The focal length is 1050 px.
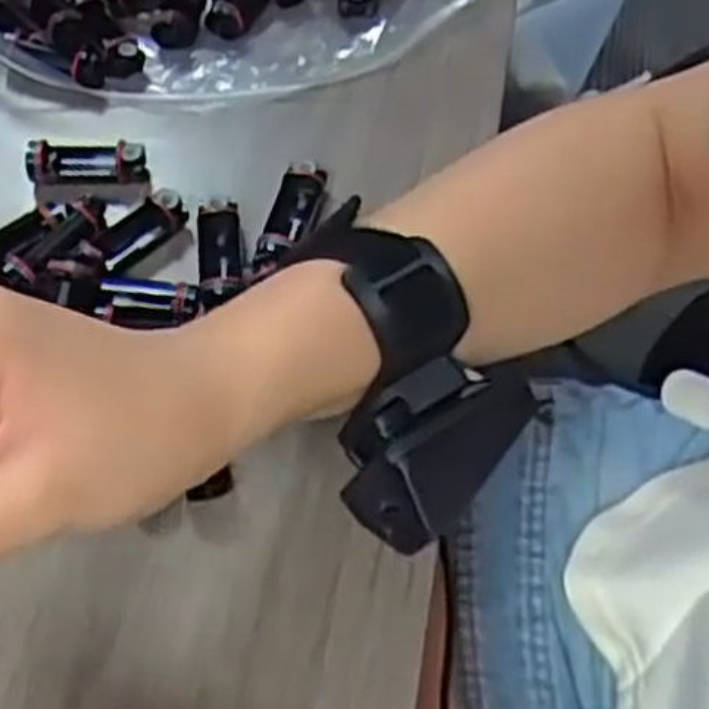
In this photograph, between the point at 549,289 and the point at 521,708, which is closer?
the point at 549,289

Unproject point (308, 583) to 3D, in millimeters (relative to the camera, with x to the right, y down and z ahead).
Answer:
(-16, 71, 351)

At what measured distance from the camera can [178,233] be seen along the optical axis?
416 millimetres

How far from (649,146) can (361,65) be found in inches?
5.36

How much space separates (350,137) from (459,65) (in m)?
0.06

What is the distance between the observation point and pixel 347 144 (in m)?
0.46

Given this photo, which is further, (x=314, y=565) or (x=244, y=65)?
(x=244, y=65)

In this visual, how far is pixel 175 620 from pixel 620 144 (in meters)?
0.22

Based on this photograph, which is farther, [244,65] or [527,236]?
[244,65]

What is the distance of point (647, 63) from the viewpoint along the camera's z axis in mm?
1713

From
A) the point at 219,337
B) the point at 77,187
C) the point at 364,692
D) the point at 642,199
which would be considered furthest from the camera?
the point at 77,187

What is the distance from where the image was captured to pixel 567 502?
509 mm

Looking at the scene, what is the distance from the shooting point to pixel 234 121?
17.73 inches

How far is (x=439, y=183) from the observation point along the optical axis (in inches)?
14.96

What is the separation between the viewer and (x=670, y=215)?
0.38m

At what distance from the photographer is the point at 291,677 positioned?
0.34 metres

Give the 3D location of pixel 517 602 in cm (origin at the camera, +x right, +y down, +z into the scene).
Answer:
(6.8, 10.5, 50.1)

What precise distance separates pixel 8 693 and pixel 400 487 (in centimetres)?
13.5

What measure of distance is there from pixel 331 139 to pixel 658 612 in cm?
23.0

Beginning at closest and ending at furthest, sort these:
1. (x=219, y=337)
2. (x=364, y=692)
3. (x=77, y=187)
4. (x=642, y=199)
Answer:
(x=219, y=337) < (x=364, y=692) < (x=642, y=199) < (x=77, y=187)

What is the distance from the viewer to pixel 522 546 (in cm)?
50.7

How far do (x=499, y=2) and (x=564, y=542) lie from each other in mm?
239

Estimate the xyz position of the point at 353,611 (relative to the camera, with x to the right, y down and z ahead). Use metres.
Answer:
(-0.002, 0.078, 0.348)
